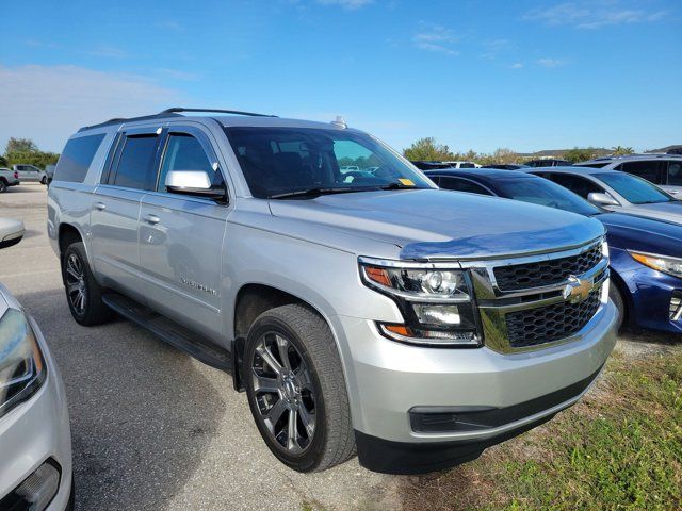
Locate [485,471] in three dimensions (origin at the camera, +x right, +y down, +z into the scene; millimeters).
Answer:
(741, 1108, 2564)

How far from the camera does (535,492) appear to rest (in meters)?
2.38

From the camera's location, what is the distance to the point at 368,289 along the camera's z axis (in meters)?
2.05

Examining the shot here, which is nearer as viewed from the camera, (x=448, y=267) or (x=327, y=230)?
(x=448, y=267)

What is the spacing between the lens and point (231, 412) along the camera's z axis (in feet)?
10.4

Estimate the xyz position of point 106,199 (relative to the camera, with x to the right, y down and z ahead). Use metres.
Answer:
(-1.96, -0.47, 4.18)

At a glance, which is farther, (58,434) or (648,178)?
(648,178)

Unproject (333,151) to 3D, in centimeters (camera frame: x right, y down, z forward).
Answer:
(-6, -75, 359)

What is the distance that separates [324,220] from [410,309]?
708mm

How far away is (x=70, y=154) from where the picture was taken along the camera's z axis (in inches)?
204

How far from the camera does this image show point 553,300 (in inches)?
85.5

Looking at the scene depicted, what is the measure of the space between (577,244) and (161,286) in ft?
8.66

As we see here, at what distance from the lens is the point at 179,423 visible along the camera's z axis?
3.04m

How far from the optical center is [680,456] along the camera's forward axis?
2.66 m

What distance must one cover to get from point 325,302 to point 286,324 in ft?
0.94

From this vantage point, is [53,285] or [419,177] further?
[53,285]

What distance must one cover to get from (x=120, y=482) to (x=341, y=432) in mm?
1167

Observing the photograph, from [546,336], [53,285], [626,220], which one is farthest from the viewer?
[53,285]

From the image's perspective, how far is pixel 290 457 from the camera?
8.16 ft

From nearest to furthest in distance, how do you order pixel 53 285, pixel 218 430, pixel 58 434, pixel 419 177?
pixel 58 434, pixel 218 430, pixel 419 177, pixel 53 285

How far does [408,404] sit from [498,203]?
1431 mm

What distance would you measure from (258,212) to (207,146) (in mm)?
816

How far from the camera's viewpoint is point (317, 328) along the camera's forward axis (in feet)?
7.47
